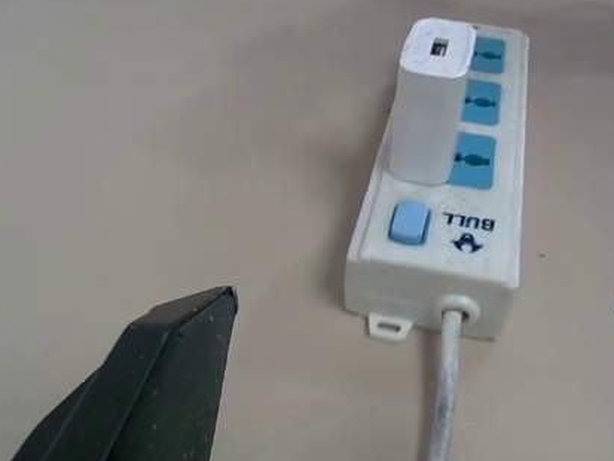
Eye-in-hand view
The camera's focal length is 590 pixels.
what depth is the surface at (186, 183) at
No need to be exact. -> 26 cm
Can you estimate how far the surface at (186, 183) is from the surface at (204, 396)? No need to be exact. -> 18 cm
Depth of the surface at (301, 49) from the viewer? No need to be exact. -> 34 cm
Give me the depth of the surface at (512, 14). No need to be exact. -> 37 cm
